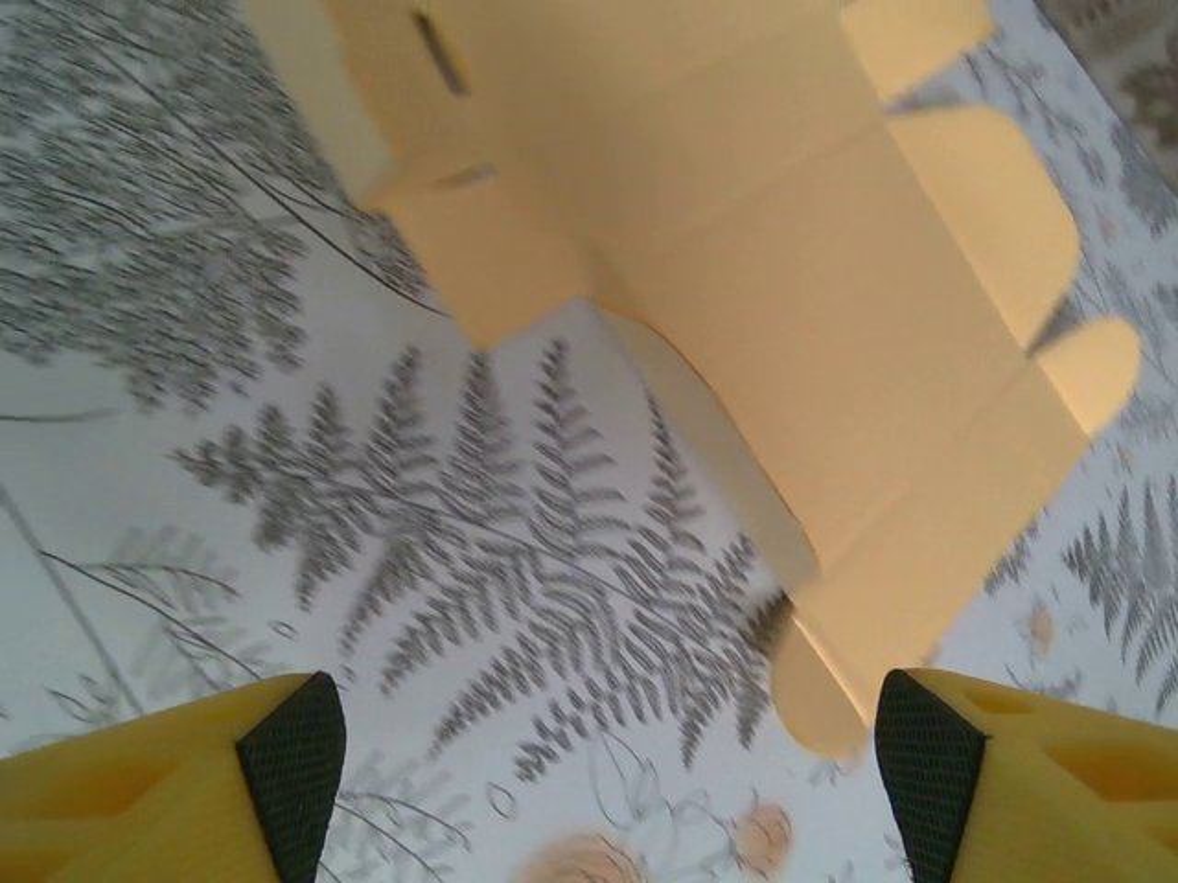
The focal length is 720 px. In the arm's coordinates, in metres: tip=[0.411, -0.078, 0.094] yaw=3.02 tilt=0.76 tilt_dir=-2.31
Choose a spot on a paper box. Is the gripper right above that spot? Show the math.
Paper box: at (737, 241)
Going straight down, the gripper lands at: (441, 642)
Gap right in the picture ≈ 0.084 m
Gap up in the picture ≈ 0.109 m
Picture right, in the arm's axes = (cos(yaw), sin(yaw)) = (cos(3.02), sin(3.02)) = (-0.993, 0.121)
Picture up, in the arm's axes = (-sin(yaw), cos(yaw)) = (-0.121, -0.993)
Move = gap right × picture right + gap up × picture up = 0.084 × (-0.993, 0.121) + 0.109 × (-0.121, -0.993) = (-0.097, -0.098) m
New position = tip + move = (0.411, -0.078) + (-0.097, -0.098) = (0.314, -0.176) m
Length of the move = √((-0.097)² + (-0.098)²) = 0.138 m
Lined up (within 0.02 m)? 0.138 ≥ 0.02, so no
